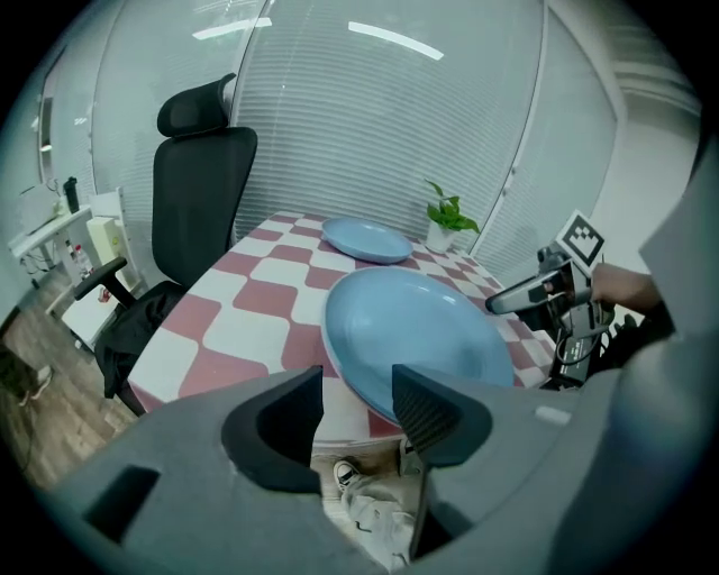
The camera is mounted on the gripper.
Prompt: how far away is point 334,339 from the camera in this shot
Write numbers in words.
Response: Six inches.

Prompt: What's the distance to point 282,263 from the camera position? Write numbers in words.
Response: Twelve inches.

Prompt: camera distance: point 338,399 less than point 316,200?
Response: Yep.

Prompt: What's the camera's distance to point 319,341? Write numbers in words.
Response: Eight inches.

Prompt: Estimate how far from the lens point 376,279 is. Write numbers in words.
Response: Ten inches.

